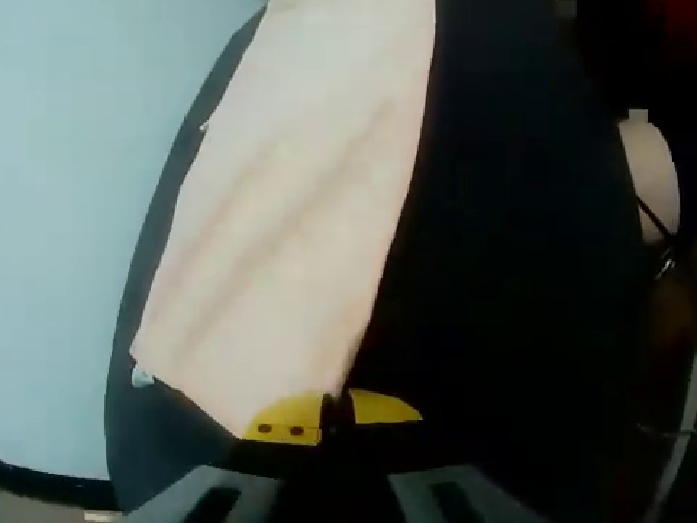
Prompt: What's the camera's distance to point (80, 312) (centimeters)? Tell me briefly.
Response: Approximately 41 cm.

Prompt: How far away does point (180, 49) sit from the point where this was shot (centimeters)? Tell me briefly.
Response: 52 cm or so.

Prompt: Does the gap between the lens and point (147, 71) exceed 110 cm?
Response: no

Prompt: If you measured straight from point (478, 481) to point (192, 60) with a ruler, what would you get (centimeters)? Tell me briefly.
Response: Somewhere around 85 cm.

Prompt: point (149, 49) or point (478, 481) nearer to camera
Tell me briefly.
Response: Closer: point (478, 481)

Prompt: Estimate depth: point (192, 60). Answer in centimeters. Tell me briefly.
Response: Depth: 56 cm.

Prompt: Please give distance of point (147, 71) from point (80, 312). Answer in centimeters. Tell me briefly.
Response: approx 53 cm

